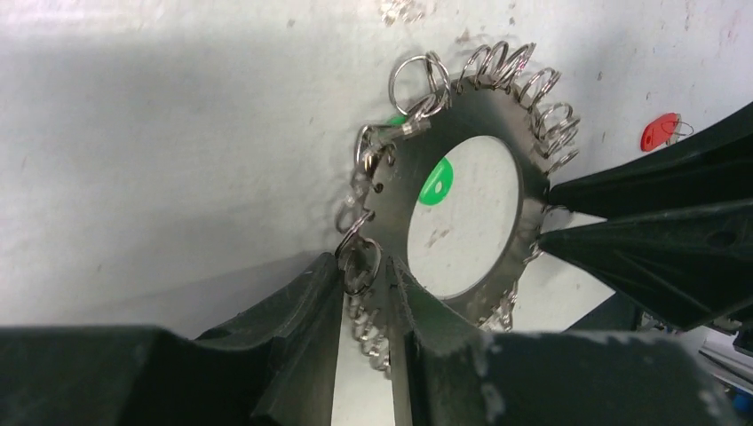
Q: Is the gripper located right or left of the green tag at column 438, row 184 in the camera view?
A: left
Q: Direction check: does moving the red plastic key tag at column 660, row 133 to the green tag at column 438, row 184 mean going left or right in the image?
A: left
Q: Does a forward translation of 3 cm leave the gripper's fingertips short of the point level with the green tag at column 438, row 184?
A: yes
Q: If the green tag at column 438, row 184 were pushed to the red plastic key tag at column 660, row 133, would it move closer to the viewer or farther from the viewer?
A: farther
